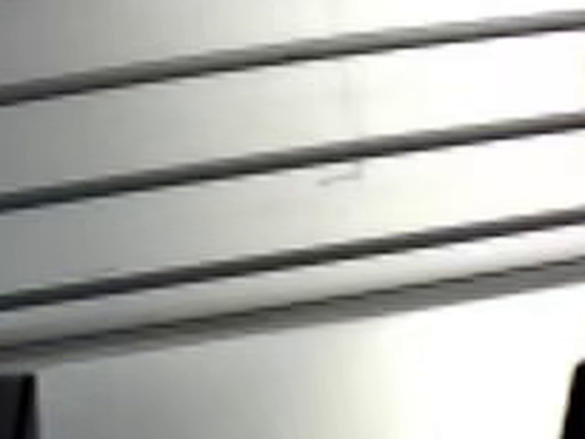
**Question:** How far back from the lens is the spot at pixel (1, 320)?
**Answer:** 508 mm

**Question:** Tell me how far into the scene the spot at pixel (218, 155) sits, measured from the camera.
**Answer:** 494 mm

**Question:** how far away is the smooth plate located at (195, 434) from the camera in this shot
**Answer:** 539 mm

